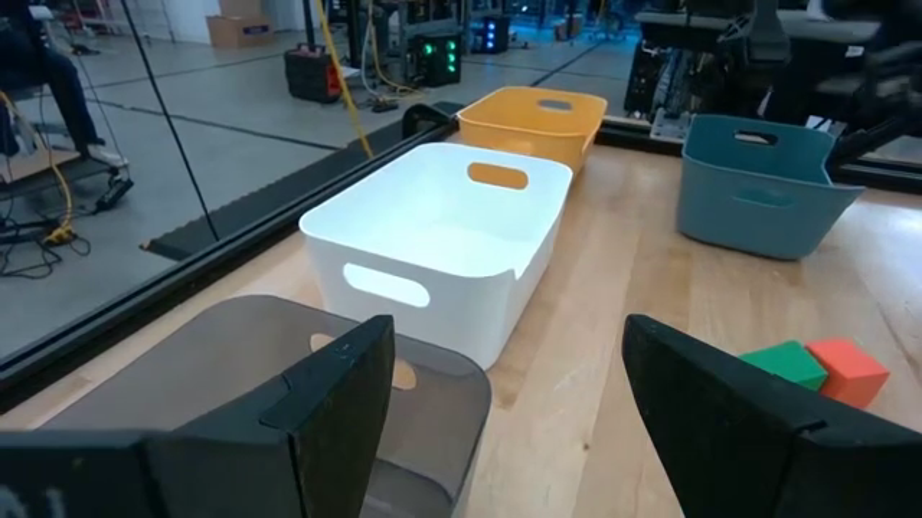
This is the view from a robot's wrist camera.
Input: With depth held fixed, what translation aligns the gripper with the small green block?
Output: 7.2 inches right and 3.7 inches down, roughly.
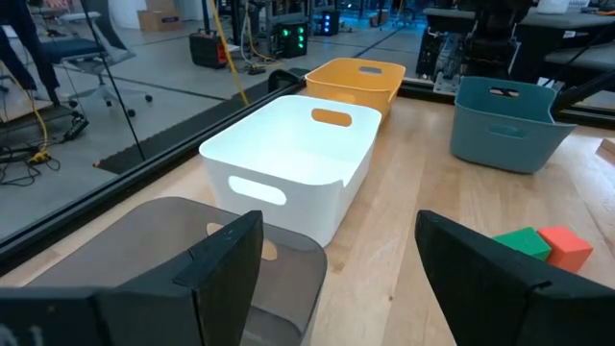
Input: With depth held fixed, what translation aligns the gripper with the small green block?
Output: 7.2 inches right and 3.7 inches down, roughly.
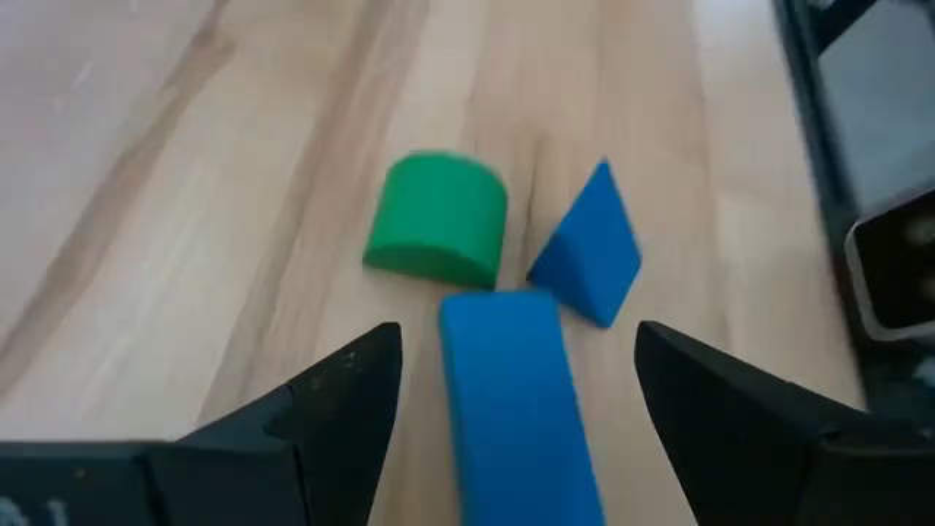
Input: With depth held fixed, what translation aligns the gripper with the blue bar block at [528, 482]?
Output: 0.1 inches right and 0.9 inches down, roughly.
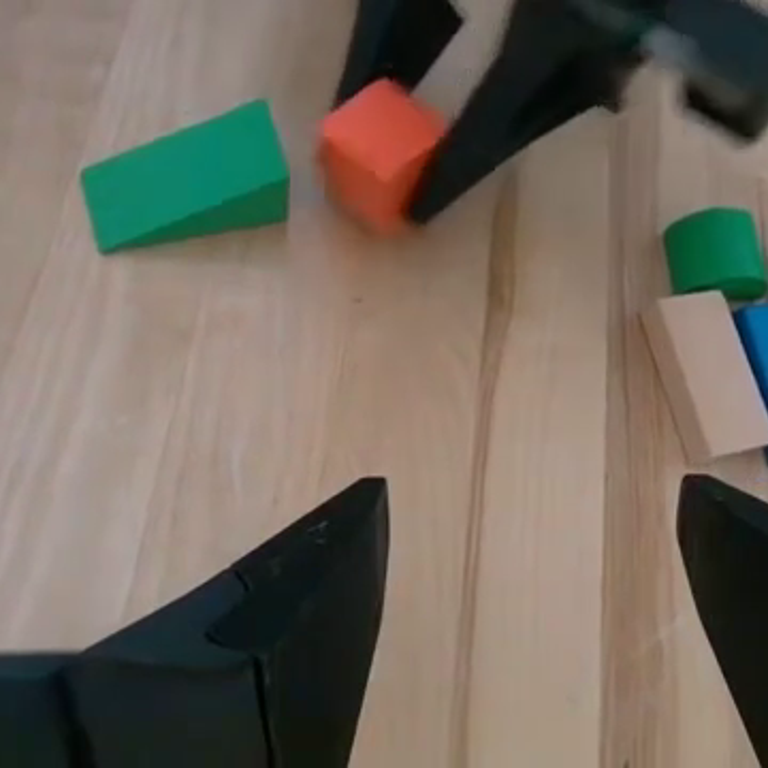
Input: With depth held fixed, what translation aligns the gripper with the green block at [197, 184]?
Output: 3.7 inches left and 1.7 inches up, roughly.
